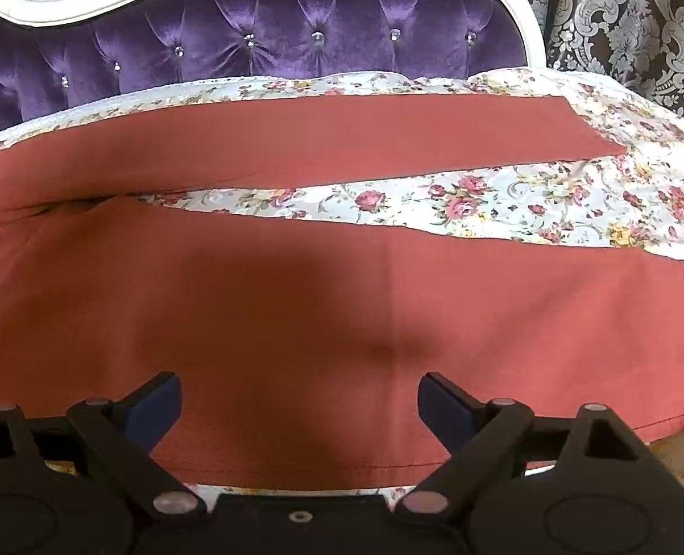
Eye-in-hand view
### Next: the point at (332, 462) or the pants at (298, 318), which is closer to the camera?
The point at (332, 462)

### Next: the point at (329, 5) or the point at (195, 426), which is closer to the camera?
The point at (195, 426)

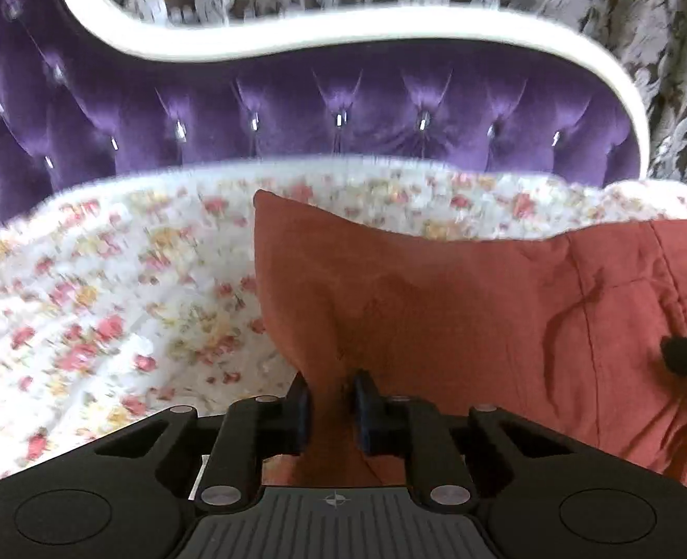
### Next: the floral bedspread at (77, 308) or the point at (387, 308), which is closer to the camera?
The point at (387, 308)

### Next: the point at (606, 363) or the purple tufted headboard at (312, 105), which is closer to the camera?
The point at (606, 363)

